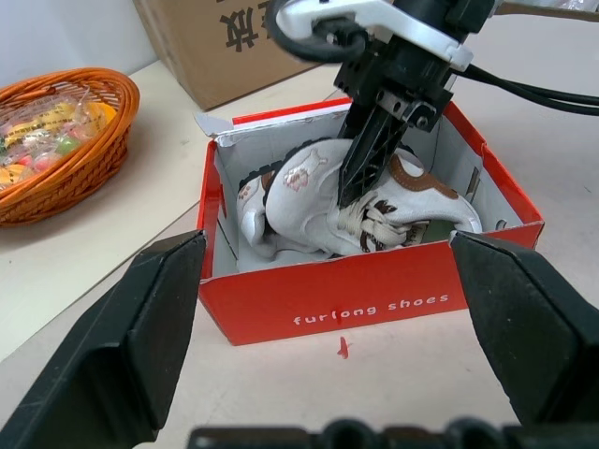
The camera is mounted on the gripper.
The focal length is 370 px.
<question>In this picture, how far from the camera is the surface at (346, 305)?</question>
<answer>9.2 inches</answer>
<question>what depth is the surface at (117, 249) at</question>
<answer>13.5 inches</answer>
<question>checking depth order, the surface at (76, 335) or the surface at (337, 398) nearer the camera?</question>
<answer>the surface at (76, 335)</answer>
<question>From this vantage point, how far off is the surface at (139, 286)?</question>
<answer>2.7 inches</answer>
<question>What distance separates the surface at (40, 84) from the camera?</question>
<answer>18.9 inches</answer>
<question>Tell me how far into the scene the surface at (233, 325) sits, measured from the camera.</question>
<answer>9.3 inches</answer>
